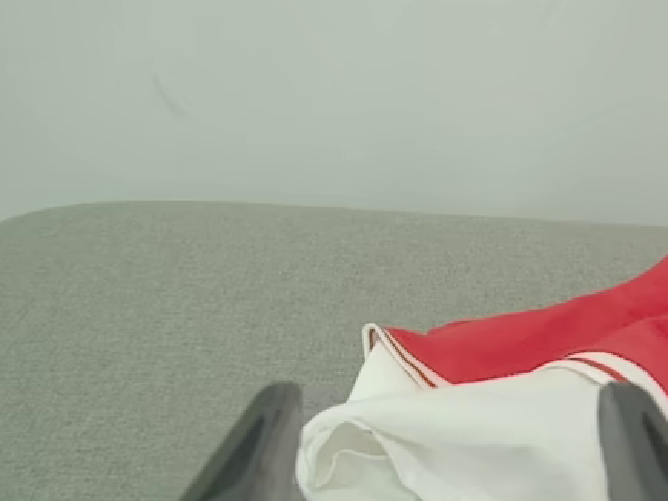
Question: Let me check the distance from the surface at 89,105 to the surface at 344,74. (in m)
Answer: That's roughly 0.213m.

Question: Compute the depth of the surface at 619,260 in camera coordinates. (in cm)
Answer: Around 41.7cm.

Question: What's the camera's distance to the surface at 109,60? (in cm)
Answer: Its depth is about 64.3cm.

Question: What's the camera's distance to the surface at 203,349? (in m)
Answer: Depth: 0.349m.

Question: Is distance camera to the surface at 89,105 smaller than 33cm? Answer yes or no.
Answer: no

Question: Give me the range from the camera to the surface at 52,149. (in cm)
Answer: 68.6cm, roughly.

